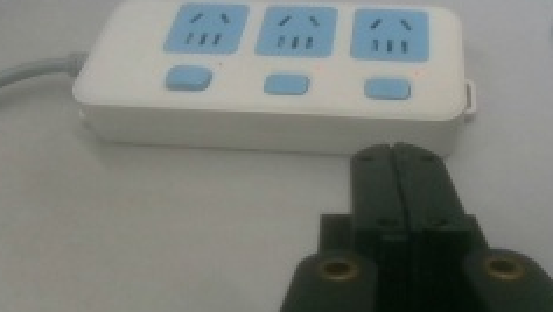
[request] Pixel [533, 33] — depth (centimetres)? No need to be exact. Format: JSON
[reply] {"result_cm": 25}
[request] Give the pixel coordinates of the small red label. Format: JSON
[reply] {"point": null}
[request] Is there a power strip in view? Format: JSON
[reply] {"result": true}
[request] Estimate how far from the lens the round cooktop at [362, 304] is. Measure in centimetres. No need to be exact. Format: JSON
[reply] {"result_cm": null}
